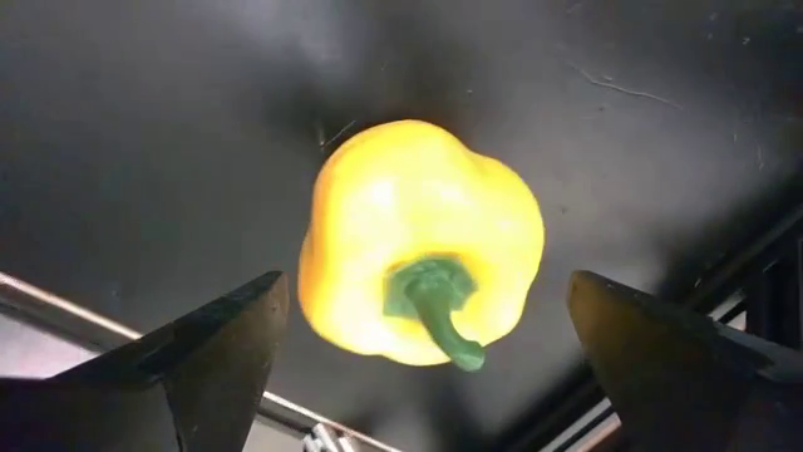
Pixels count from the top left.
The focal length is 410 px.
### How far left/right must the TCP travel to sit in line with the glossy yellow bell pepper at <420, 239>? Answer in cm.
0.5 cm to the left

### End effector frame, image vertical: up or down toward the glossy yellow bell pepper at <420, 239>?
Up

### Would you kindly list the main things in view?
A yellow bell pepper, two dark gripper fingers, a dark surface

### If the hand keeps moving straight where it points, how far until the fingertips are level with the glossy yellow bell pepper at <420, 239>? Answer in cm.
Around 0.5 cm

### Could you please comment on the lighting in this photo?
The lighting is uneven, with a bright overexposed patch in the middle of the photo and darker areas around it.

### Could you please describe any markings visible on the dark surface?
The dark surface has a few thin, light scratch-like lines and small specks on it.

